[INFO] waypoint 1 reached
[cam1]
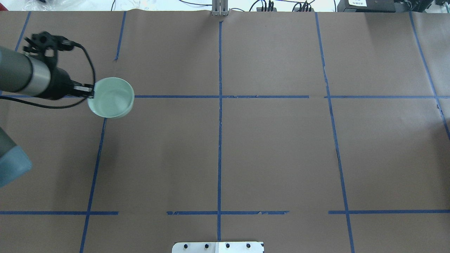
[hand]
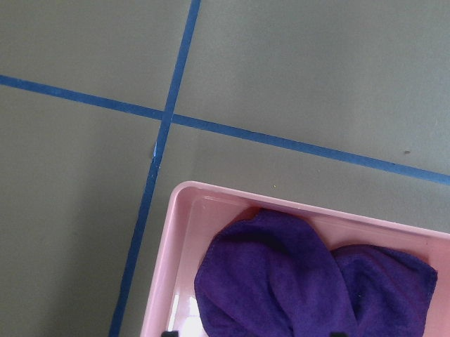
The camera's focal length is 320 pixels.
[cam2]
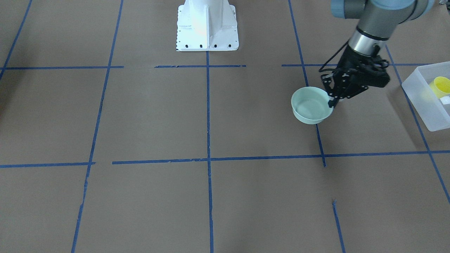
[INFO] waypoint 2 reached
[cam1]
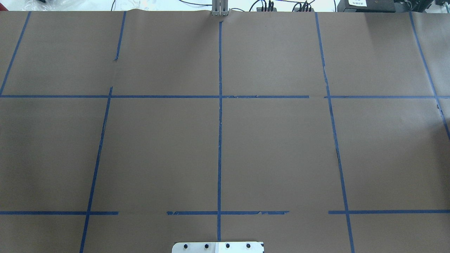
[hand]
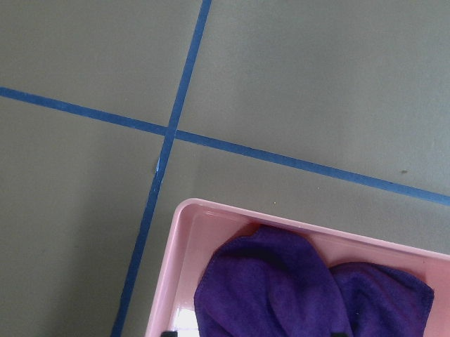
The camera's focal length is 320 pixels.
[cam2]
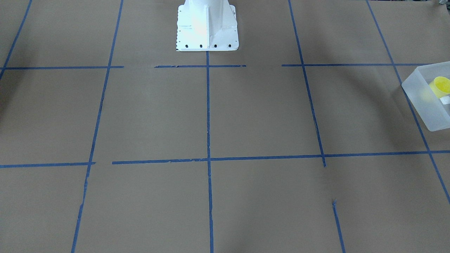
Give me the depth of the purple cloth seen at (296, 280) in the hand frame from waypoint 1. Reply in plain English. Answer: About 31.2 cm.
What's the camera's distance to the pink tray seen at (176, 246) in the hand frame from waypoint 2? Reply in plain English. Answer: 26.9 cm, roughly.
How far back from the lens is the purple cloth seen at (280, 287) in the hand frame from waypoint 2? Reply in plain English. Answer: Estimated at 31.9 cm.
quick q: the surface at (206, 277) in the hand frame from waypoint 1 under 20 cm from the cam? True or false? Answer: False.
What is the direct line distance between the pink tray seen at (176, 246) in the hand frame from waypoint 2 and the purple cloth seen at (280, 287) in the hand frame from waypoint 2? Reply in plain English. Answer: Straight line: 12.0 cm.
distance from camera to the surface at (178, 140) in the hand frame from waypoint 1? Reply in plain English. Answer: Approximately 34.9 cm.
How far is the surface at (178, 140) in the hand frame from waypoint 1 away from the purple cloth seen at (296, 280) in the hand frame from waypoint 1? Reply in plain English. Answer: Close to 18.5 cm.
